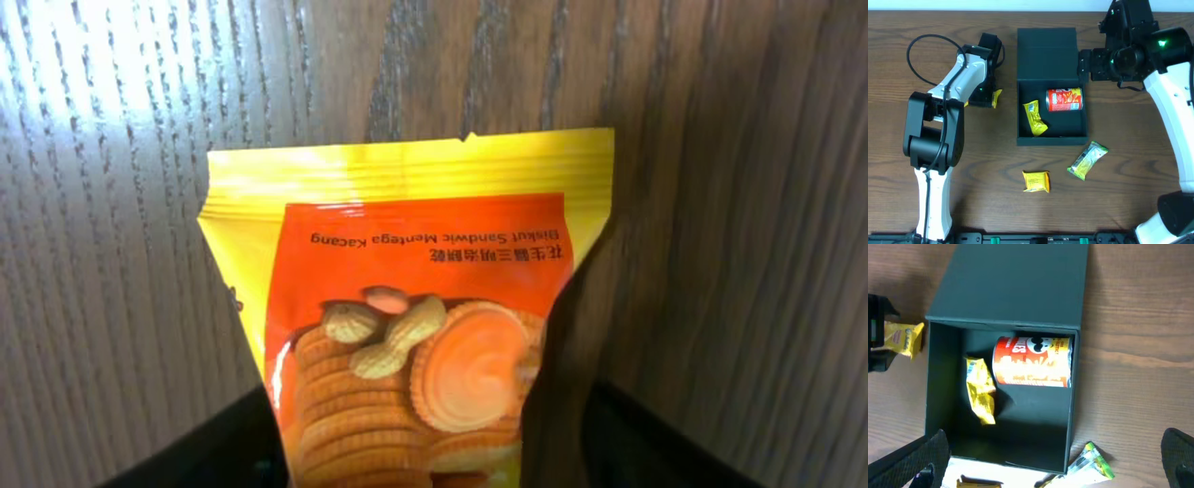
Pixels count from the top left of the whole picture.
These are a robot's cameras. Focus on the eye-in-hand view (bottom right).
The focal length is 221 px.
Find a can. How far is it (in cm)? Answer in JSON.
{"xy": [1033, 360], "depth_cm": 27.8}
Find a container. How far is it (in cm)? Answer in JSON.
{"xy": [938, 373], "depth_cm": 30.6}
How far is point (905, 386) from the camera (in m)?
0.384
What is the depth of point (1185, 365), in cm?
31.8
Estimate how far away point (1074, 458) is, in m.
0.348
